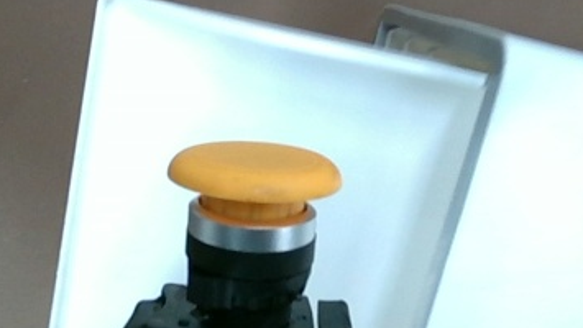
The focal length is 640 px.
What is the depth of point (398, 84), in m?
0.297
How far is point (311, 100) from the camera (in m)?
0.301
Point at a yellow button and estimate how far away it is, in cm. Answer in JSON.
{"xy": [248, 181], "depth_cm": 14.1}
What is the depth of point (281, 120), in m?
0.303
